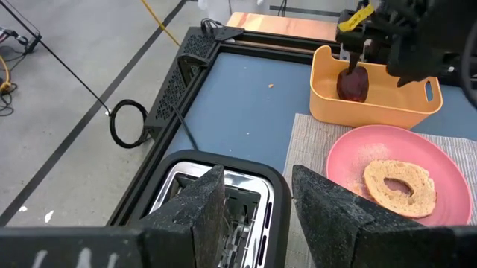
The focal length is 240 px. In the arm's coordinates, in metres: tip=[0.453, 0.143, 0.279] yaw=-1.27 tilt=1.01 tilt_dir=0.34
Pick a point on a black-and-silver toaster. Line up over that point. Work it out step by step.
Black-and-silver toaster: pixel (279, 202)
Going straight down, the gripper lands at: (263, 236)
Error right in the image ≈ 0.015 m
Error up in the image ≈ 0.027 m
Image right, in the arm's axes = (cos(yaw), sin(yaw)) = (cos(-1.27), sin(-1.27)) = (0.296, -0.955)
Image up, in the arm's axes = (-sin(yaw), cos(yaw)) = (0.955, 0.296)
Move = error right × image right + error up × image up = 0.015 × (0.296, -0.955) + 0.027 × (0.955, 0.296) = (0.030, -0.006) m
Goal = tip + move = (0.453, 0.143) + (0.030, -0.006) = (0.483, 0.137) m
Length of the move = √(0.030² + (-0.006)²) = 0.031 m
Already lined up (within 0.02 m)? 0.031 ≥ 0.02, so no
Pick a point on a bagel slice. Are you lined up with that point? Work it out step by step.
Bagel slice: pixel (398, 185)
Going straight down, the gripper lands at: (263, 236)
Error right in the image ≈ 0.213 m
Error up in the image ≈ 0.112 m
Image right, in the arm's axes = (cos(yaw), sin(yaw)) = (cos(-1.27), sin(-1.27)) = (0.296, -0.955)
Image up, in the arm's axes = (-sin(yaw), cos(yaw)) = (0.955, 0.296)
Move = error right × image right + error up × image up = 0.213 × (0.296, -0.955) + 0.112 × (0.955, 0.296) = (0.170, -0.170) m
Goal = tip + move = (0.453, 0.143) + (0.170, -0.170) = (0.623, -0.027) m
Length of the move = √(0.170² + (-0.170)²) = 0.240 m
Lined up (within 0.02 m)? 0.240 ≥ 0.02, so no
